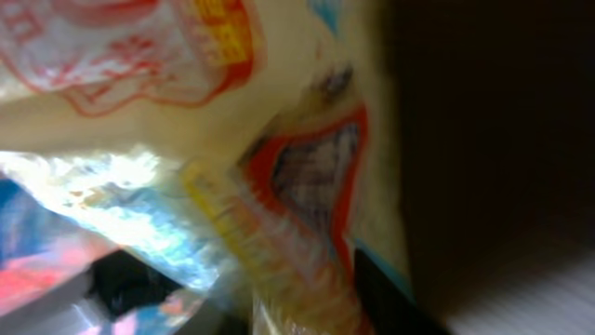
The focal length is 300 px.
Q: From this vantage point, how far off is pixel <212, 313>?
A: It's about 6.2 cm away.
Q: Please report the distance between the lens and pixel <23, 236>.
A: The camera is 84.9 cm from pixel <23, 236>.
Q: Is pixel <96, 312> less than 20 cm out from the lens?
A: No.
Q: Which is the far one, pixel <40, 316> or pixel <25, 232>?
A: pixel <25, 232>
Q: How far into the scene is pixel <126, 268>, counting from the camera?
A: I'd estimate 43.2 cm.
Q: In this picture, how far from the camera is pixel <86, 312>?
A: That's 39.6 cm.
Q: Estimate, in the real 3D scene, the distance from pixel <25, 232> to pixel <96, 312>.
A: 67.0 cm or so.
